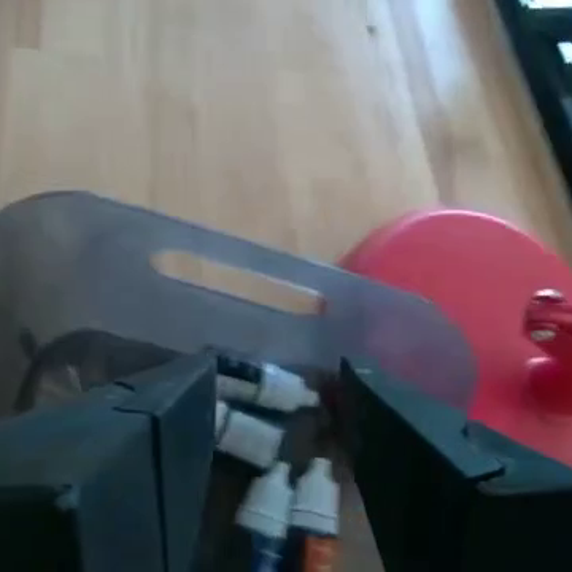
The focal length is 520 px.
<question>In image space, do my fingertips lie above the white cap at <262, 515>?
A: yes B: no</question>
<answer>A</answer>
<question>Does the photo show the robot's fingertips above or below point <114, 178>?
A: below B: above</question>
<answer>A</answer>
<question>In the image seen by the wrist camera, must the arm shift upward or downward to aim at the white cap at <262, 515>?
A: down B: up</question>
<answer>A</answer>
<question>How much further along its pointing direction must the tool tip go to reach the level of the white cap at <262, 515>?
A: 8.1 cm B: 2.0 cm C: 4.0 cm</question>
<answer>C</answer>
